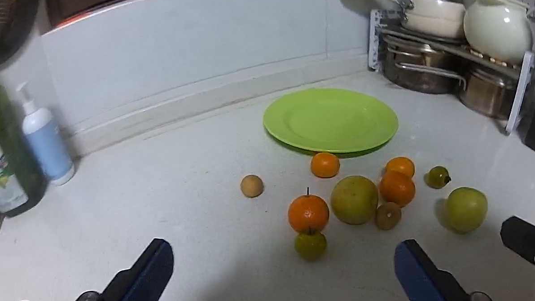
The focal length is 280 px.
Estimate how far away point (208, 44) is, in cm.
47.4
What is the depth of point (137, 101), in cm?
45.7
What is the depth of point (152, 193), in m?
0.338
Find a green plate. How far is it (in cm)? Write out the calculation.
Pixel: (320, 119)
Edges: (264, 115), (398, 125)
Apparent span = √((398 - 264)² + (125 - 115)²) = 134 px
Actual span ≈ 21.9 cm
Depth = focal length × actual span / apparent span = 280 × 21.9 / 134 = 45.8 cm
